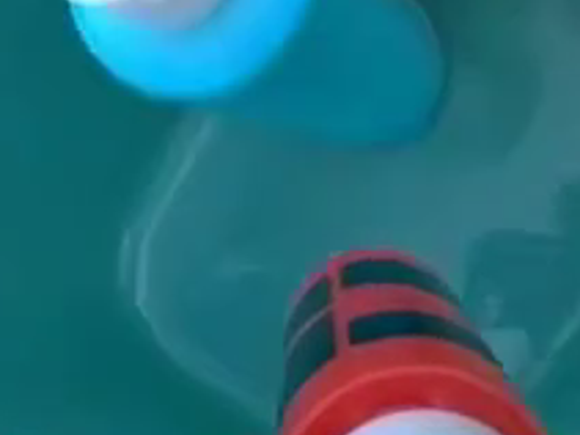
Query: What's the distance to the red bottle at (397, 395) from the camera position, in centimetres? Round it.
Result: roughly 10 centimetres
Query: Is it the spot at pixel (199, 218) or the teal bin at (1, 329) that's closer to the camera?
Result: the teal bin at (1, 329)
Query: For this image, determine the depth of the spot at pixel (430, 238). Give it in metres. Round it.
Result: roughly 0.29 metres
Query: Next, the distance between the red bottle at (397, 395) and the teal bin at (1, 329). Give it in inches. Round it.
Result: roughly 8 inches
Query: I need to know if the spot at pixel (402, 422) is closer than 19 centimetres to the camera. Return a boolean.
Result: true
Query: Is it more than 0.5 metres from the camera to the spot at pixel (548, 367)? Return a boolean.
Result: false
